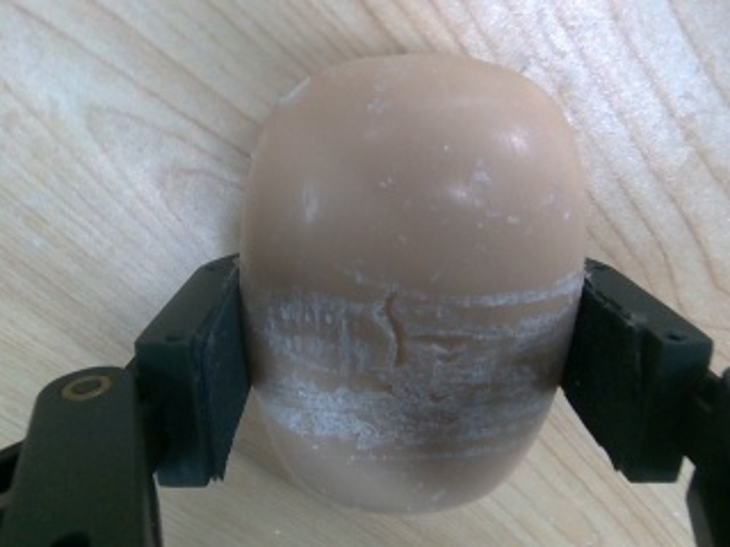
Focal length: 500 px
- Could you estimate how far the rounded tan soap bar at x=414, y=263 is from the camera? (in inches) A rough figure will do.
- 3 in
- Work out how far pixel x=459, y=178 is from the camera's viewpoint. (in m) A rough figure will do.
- 0.06 m
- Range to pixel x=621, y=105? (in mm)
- 84 mm
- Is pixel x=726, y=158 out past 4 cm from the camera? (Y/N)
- Y
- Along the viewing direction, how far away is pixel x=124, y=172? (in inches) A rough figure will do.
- 4 in
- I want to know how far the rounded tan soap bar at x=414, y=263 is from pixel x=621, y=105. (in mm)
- 49 mm
